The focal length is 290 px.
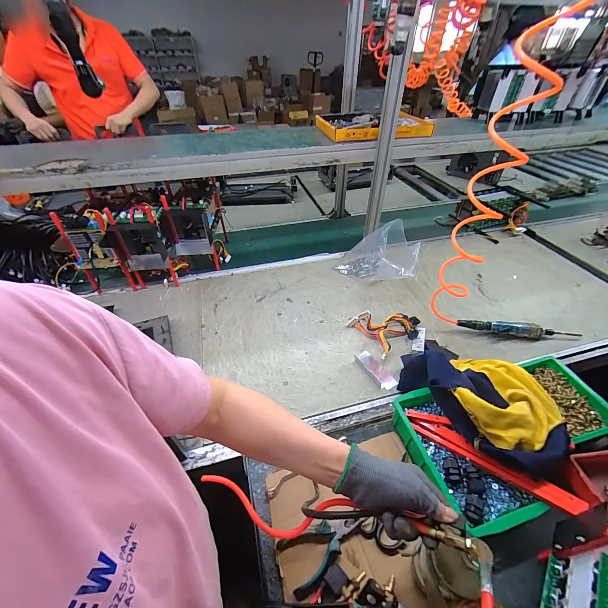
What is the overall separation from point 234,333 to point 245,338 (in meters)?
0.04

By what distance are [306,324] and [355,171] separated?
123.8cm

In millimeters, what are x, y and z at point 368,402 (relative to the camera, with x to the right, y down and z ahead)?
(155, 236, 691)

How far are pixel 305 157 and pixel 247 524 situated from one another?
966mm

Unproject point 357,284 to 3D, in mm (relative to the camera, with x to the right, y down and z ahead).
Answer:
(192, -69, 1033)

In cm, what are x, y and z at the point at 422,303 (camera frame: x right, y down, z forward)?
(39.6, -0.2, 96.3)

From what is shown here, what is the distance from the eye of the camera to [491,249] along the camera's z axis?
1.18 meters

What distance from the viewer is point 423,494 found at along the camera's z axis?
331mm

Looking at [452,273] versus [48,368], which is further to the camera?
[452,273]

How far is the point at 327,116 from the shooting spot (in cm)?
104.3

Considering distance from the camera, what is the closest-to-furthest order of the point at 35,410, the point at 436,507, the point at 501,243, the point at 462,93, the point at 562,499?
the point at 35,410 → the point at 436,507 → the point at 562,499 → the point at 501,243 → the point at 462,93

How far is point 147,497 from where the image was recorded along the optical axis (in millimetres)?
229

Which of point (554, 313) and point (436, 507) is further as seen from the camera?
point (554, 313)

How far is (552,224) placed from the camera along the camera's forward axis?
129.2 cm

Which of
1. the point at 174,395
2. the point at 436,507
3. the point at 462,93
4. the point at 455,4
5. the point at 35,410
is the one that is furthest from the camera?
the point at 462,93

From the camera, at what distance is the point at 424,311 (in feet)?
3.06

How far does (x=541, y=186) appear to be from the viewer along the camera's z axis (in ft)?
4.97

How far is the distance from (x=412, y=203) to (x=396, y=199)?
0.09m

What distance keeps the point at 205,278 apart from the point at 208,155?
0.42 meters

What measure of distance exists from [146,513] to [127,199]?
1.01 meters

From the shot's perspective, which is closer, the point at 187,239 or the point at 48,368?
the point at 48,368

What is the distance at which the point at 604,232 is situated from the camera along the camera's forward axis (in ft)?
3.85

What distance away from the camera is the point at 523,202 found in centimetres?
124.2
